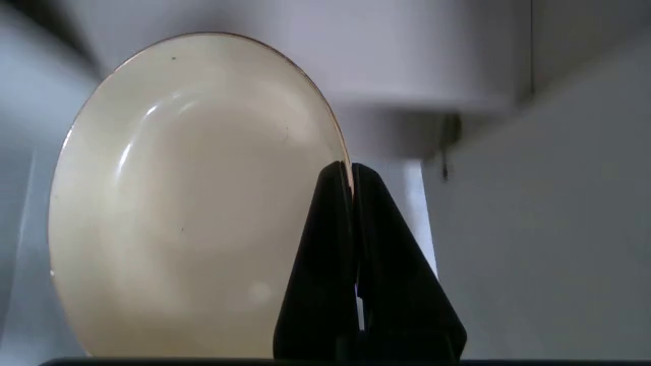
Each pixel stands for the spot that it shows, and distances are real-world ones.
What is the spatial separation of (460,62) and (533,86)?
0.215 ft

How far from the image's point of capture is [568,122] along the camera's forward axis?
23.2cm

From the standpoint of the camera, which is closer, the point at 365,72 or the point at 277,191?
the point at 277,191

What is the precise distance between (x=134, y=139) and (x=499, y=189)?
12.40 inches

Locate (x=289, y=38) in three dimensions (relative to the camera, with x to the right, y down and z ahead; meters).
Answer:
(-0.034, -0.136, 0.312)

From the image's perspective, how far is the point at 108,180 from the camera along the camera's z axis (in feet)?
0.515

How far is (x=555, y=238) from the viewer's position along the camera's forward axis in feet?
0.821

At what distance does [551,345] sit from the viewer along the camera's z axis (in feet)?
0.872

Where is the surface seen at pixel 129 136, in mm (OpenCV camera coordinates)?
(-95, -22, 159)

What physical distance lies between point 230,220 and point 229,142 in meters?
0.036

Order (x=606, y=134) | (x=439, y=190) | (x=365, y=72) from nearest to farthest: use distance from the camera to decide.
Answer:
(x=606, y=134) < (x=365, y=72) < (x=439, y=190)

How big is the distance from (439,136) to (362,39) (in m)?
0.235

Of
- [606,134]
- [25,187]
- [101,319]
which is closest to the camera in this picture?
[101,319]

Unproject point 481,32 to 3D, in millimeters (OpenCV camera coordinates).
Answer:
(147, -141, 310)

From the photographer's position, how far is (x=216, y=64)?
0.146 m

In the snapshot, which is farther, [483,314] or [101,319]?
[483,314]

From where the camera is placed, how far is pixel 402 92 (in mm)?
304

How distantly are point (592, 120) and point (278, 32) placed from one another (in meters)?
0.260

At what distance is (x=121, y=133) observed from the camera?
0.158 meters

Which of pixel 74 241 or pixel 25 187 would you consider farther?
pixel 25 187

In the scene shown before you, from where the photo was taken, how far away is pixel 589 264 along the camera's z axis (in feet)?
0.720

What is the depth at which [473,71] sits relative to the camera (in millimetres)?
305

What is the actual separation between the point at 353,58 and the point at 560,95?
169 millimetres
